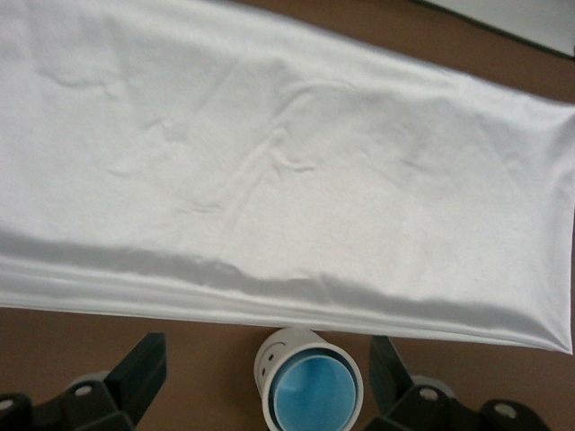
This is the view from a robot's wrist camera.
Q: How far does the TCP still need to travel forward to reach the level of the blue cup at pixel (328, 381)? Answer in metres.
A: It's 0.154 m.
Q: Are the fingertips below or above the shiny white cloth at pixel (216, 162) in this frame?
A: The fingertips appear below the shiny white cloth at pixel (216, 162) in the frame.
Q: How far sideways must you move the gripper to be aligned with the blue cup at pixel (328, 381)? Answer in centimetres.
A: Around 4.6 cm right.
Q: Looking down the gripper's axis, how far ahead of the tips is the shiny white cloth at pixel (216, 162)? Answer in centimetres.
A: 23.0 cm forward.
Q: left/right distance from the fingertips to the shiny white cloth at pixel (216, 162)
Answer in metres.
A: I'd say 0.071 m left.
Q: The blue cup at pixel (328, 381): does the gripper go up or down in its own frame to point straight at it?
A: The gripper should go down.
